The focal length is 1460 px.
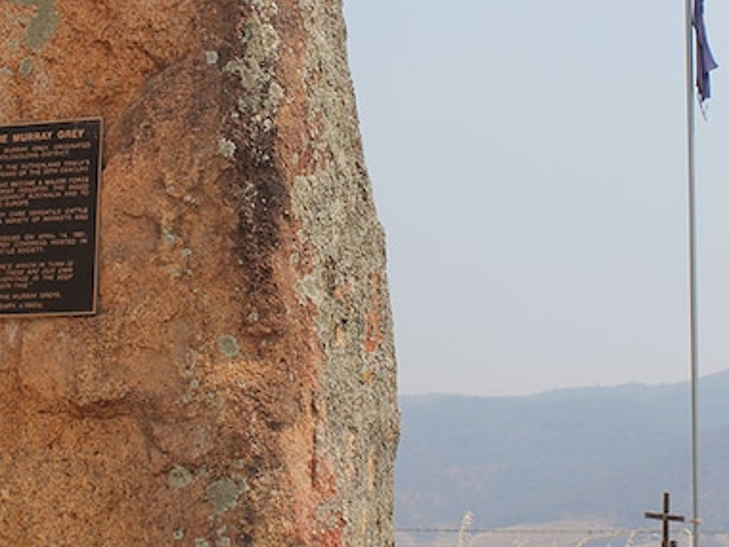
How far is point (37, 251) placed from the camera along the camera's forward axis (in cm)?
403

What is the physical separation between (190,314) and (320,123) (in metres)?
0.74

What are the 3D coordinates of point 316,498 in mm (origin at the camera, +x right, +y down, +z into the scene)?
(-128, 595, 3907)

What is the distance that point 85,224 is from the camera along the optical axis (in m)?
4.00

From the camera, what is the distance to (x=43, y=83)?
4.13m

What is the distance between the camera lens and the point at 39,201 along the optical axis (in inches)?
160

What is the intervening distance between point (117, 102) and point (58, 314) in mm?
616

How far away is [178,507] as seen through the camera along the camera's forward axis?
12.4 feet

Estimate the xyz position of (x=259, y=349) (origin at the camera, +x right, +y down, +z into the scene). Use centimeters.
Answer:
(-28, 20, 383)

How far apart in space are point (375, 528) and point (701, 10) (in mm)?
7042

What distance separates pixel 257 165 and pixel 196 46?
1.28ft

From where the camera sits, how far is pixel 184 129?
155 inches

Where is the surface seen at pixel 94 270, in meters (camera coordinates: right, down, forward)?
(-0.74, -0.01, 3.96)

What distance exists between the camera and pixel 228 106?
3.90 m

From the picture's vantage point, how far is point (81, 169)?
13.2 ft

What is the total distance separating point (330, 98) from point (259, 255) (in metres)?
0.74

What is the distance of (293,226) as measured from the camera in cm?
391

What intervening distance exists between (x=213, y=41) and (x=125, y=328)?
0.81 meters
